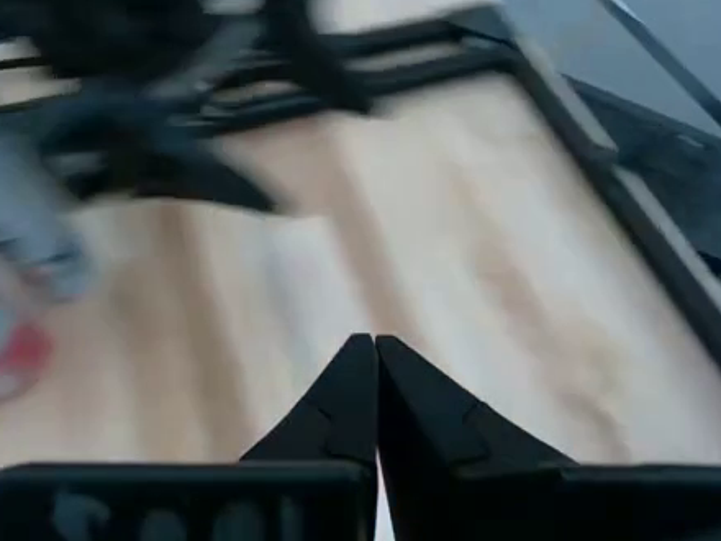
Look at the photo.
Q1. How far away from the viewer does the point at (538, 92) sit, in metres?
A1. Estimated at 0.512 metres.

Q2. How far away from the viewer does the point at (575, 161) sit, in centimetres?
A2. Roughly 48.4 centimetres.

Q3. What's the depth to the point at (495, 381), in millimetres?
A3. Around 380 millimetres.

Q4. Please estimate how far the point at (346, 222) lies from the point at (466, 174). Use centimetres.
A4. roughly 11.7 centimetres

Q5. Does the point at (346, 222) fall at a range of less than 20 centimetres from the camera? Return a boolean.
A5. False

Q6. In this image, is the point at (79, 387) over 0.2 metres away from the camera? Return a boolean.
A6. True

